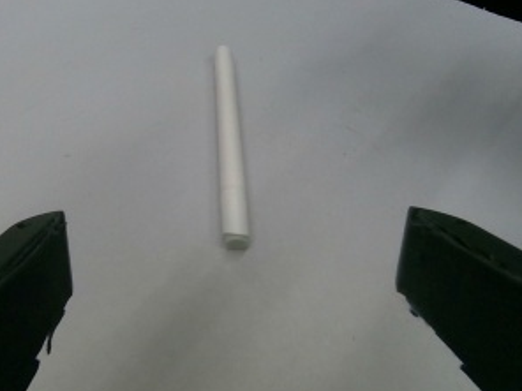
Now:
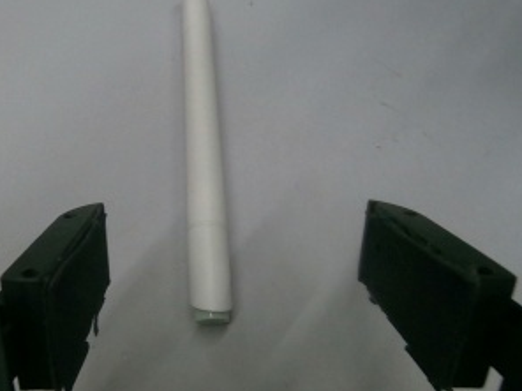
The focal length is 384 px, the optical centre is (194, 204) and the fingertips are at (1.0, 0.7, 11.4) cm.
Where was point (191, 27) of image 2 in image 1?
[221, 71]
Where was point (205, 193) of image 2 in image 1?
[231, 169]
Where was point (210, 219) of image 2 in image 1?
[236, 183]
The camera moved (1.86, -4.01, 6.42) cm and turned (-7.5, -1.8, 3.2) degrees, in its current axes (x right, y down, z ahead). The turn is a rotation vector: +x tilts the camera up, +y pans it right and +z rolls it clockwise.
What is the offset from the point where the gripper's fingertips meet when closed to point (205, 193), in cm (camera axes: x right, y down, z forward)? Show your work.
Same point in image 1: (231, 169)
Lens distortion: small
Without the rotation = (231, 169) rotated by (7.5, 1.8, -3.2) degrees = (241, 115)
Parallax in y = 115 − 193 = -78 px
Pixels from centre = 115 − 204 = -89 px
Depth = (focal length × move down − pixels from centre × move ahead) / parallax = (384 × (-4.01) − (-89) × 6.42) / (-78) = (-1539.84 − (-571.38)) / (-78) = -968.46 / (-78) = 12.4 cm
Right of the camera = (x − centre x) × depth / focal length = (205 − 194) × 12.4 / 384 = 0.4 cm
Down from the camera = (y − centre y) × depth / focal length = (193 − 204) × 12.4 / 384 = -0.4 cm
Offset = (right, down, depth) − fingertips = (0.4, -0.4, 12.4) − (1.0, 0.7, 11.4) = (-0.6, -1.1, 1.0) cm
Between the fingers? maybe
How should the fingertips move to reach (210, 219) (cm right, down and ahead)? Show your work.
Same point in image 1: (236, 183)
Lens distortion: small
Without the rotation = (236, 183) rotated by (7.5, 1.8, -3.2) degrees = (246, 129)
Parallax in y = 129 − 219 = -90 px
Pixels from centre = 129 − 204 = -75 px
Depth = (focal length × move down − pixels from centre × move ahead) / parallax = (384 × (-4.01) − (-75) × 6.42) / (-90) = (-1539.84 − (-481.5)) / (-90) = -1058.34 / (-90) = 11.8 cm
Right of the camera = (x − centre x) × depth / focal length = (210 − 194) × 11.8 / 384 = 0.5 cm
Down from the camera = (y − centre y) × depth / focal length = (219 − 204) × 11.8 / 384 = 0.5 cm
Offset = (right, down, depth) − fingertips = (0.5, 0.5, 11.8) − (1.0, 0.7, 11.4) = (-0.5, -0.2, 0.4) cm
Between the fingers? maybe
